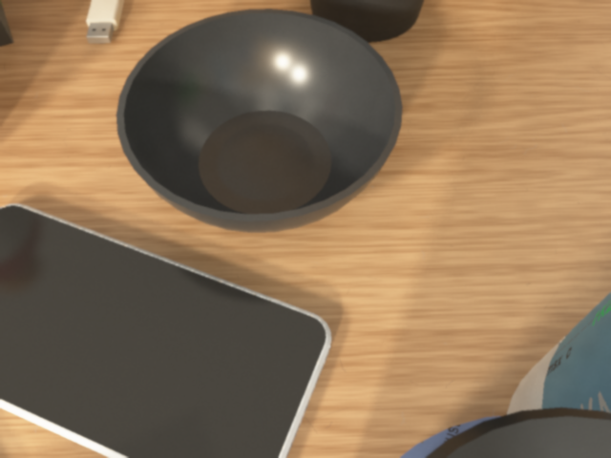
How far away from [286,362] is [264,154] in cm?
10.3

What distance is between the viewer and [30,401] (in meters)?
0.212

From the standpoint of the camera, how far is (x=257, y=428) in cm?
20.7

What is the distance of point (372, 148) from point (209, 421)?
0.129 m

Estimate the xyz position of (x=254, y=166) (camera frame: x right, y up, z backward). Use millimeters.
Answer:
(-24, 29, -273)

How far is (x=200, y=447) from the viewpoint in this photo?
0.204 meters

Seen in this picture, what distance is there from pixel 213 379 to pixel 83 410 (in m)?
0.047

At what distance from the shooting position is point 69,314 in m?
0.230

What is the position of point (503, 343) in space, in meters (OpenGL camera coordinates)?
(0.078, -0.045, -0.233)

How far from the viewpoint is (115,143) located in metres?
0.285

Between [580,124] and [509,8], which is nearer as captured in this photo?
[580,124]

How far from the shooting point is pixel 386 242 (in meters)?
0.257

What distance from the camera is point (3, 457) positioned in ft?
0.687

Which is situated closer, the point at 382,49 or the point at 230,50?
the point at 230,50

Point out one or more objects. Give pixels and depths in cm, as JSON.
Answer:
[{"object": "USB stick", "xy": [103, 20], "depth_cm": 32.1}]

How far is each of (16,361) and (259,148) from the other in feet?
0.447

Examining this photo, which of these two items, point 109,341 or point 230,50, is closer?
point 109,341

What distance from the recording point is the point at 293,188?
26.7 centimetres
